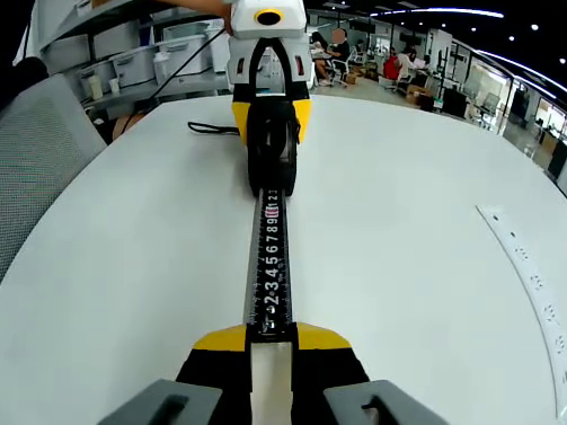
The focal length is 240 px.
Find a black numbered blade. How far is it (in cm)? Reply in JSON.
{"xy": [272, 317], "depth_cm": 12.6}
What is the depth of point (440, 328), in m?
0.124
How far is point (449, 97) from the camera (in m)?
3.294
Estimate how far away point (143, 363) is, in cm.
10.9
